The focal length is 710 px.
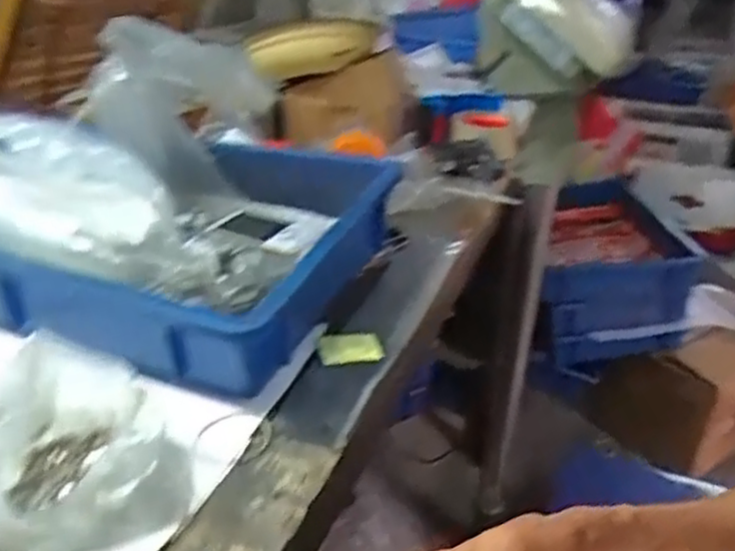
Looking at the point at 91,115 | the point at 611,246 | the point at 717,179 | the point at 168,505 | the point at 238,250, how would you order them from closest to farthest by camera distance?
the point at 168,505
the point at 238,250
the point at 91,115
the point at 611,246
the point at 717,179

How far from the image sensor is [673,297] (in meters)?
1.380

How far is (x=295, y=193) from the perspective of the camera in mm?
723

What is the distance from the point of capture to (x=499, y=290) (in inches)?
49.47

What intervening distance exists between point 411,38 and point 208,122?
0.847m

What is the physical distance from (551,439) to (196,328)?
1025 mm

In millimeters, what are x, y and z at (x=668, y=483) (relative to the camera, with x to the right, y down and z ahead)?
(575, 397, 1356)

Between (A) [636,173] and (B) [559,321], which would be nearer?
(B) [559,321]

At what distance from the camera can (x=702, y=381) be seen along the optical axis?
1.411m

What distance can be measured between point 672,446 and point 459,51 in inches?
39.94

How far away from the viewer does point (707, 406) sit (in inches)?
55.59

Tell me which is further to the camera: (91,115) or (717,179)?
(717,179)

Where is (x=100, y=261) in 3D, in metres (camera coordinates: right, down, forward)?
(-0.202, -0.011, 0.537)

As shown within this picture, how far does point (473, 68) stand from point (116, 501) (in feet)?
5.142

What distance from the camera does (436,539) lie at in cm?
124.9

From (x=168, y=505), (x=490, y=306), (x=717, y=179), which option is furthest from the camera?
(x=717, y=179)

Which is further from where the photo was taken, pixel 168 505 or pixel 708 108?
pixel 708 108

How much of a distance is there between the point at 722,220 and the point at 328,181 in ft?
6.894

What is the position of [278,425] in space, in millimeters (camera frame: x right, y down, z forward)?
(-58, 97, 458)

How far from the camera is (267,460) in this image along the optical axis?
1.423 ft

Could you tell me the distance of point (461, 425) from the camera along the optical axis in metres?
1.345

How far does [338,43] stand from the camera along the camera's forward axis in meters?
1.013

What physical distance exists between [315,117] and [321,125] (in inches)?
0.84
